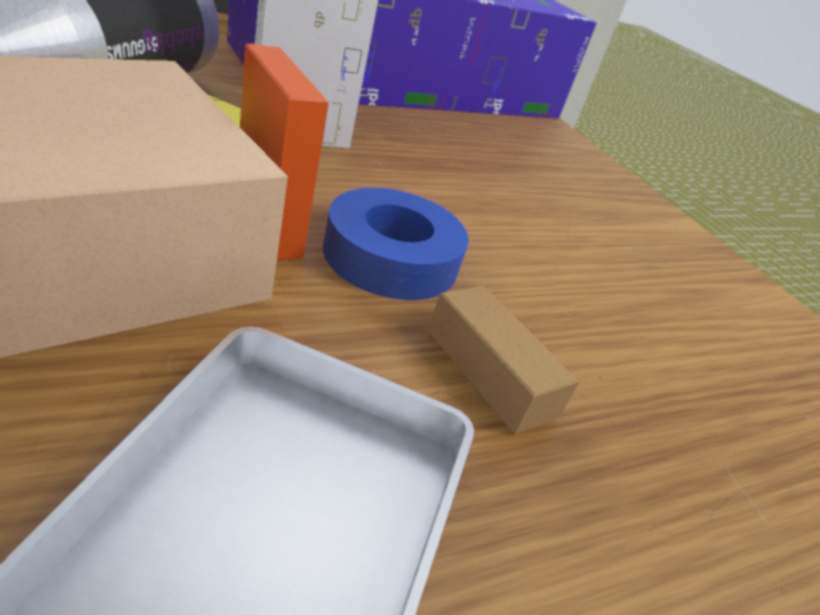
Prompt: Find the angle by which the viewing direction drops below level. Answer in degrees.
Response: 36 deg.

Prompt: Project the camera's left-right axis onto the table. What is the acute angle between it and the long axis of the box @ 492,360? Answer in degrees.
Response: 58 deg.

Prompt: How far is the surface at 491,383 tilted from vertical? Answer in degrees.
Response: 0 deg.

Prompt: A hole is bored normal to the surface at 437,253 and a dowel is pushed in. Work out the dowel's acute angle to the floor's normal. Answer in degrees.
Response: 0 deg.

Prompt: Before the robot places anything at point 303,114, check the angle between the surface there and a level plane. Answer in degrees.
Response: 90 deg.

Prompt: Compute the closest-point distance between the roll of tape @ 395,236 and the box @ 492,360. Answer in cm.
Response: 2 centimetres.

